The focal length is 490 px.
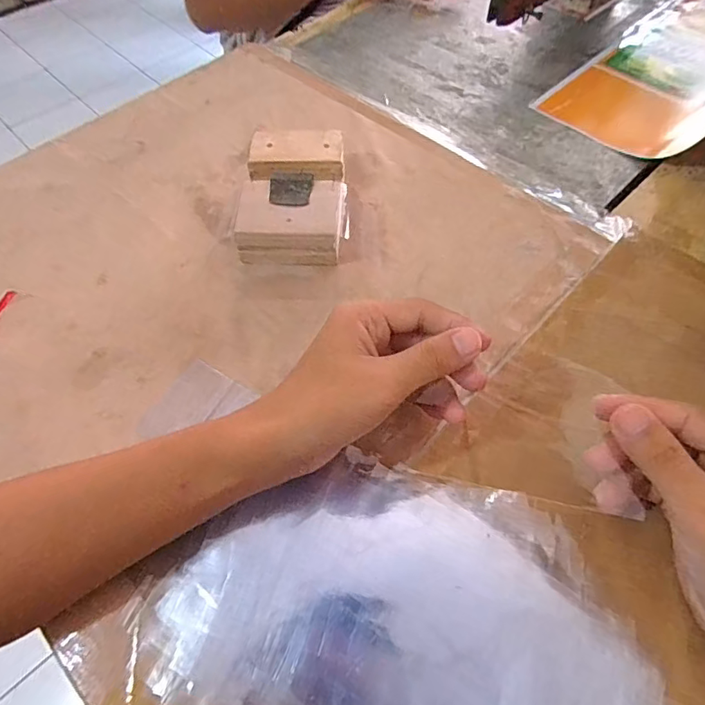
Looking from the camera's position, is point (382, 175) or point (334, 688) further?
point (382, 175)

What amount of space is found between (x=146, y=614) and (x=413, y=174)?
1.342ft

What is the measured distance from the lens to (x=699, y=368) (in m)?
0.344

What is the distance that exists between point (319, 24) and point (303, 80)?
0.497ft

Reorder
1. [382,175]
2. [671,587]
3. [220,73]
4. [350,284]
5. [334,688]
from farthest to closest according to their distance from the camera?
1. [220,73]
2. [382,175]
3. [350,284]
4. [671,587]
5. [334,688]

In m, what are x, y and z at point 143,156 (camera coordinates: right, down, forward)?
(-0.210, -0.196, 0.492)

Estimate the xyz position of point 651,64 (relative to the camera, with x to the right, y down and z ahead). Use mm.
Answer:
(356, -343, 586)

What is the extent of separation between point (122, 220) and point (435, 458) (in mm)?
342

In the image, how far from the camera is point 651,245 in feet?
1.357

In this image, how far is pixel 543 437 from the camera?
32.0cm

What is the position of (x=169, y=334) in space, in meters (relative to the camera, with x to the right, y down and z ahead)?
(-0.138, -0.013, 0.370)

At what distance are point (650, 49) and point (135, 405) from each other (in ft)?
2.314

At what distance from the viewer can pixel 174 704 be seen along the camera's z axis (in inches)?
9.81

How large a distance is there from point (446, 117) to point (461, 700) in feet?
1.676

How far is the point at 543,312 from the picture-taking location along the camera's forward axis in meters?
0.373

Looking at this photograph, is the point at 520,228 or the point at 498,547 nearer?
the point at 498,547

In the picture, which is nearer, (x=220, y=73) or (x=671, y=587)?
(x=671, y=587)

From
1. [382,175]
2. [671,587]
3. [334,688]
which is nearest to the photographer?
[334,688]

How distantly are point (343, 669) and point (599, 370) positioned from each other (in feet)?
0.822

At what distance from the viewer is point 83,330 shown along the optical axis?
375 millimetres

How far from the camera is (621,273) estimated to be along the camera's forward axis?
1.296 feet

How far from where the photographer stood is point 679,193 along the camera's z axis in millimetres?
455

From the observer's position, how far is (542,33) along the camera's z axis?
0.626 m
